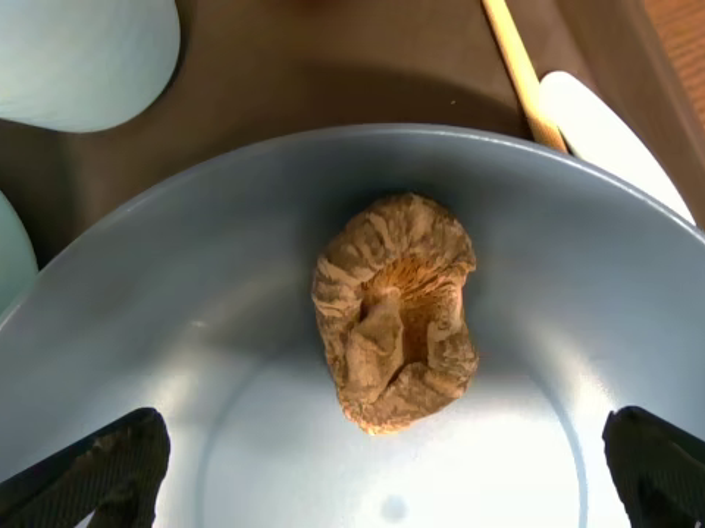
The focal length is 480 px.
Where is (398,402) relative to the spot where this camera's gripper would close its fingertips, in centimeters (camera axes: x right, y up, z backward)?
(0.5, -0.2, -2.6)

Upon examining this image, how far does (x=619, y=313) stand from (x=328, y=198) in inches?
3.13

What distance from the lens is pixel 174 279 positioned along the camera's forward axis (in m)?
0.118

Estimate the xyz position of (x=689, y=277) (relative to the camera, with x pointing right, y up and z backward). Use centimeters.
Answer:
(7.4, -0.3, -9.8)

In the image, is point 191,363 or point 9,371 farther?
point 191,363

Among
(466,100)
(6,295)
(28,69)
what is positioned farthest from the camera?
(466,100)

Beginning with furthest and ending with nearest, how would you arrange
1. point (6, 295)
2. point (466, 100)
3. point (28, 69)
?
point (466, 100) → point (6, 295) → point (28, 69)

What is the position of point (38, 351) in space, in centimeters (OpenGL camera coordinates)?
(-6.7, -1.9, -10.7)

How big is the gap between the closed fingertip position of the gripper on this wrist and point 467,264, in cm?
4.8

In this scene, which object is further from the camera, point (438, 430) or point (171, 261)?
point (438, 430)

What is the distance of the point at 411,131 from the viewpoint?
0.312 feet

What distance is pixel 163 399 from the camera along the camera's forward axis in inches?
5.32

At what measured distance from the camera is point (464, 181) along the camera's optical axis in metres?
0.107

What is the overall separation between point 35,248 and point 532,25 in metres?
0.164

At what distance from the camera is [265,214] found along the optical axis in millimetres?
114

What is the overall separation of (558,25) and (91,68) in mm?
127

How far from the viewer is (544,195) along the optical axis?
4.08 inches

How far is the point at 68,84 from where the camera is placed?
111 millimetres

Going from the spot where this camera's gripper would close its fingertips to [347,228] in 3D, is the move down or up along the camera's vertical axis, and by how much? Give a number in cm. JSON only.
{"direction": "up", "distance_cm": 4.2}

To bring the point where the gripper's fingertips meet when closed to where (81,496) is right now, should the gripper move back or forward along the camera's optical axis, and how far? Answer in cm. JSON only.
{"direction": "back", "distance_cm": 2.2}

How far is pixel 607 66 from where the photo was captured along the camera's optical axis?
138 millimetres

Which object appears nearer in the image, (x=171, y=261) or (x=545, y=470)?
(x=171, y=261)

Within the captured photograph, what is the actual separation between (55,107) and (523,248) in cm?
12.0

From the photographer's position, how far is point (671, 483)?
0.235 feet

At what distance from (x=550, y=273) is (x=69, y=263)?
11.1 centimetres

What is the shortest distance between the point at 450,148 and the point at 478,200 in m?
0.020

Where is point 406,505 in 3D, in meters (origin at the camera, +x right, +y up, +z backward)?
(0.016, -0.072, -0.141)
